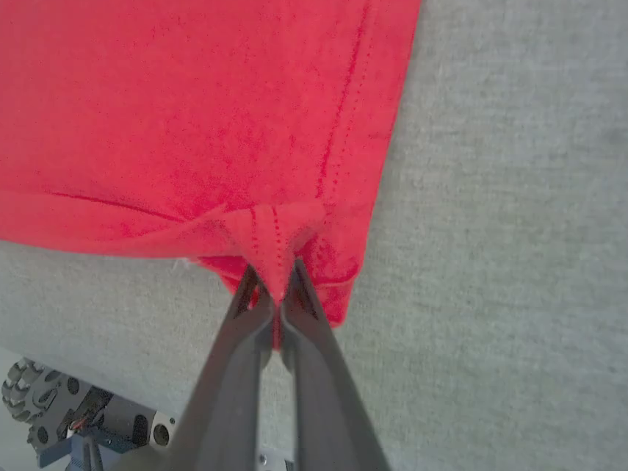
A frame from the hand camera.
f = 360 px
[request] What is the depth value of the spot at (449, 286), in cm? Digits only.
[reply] 12.2
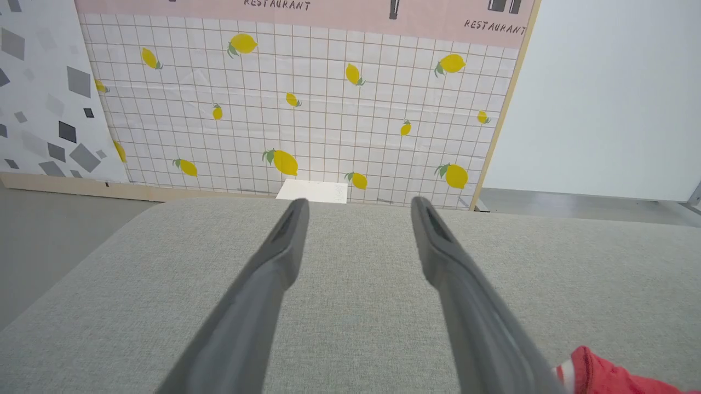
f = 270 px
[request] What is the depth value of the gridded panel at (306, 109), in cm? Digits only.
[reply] 83.6
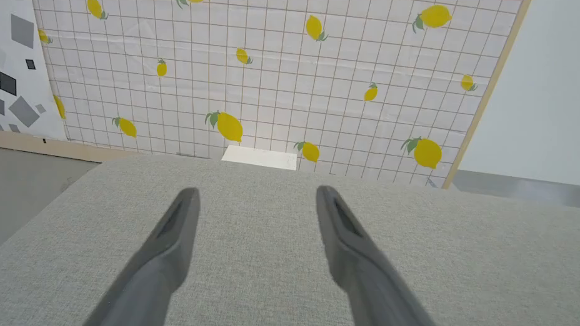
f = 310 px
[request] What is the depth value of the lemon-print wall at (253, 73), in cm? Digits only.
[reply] 86.4
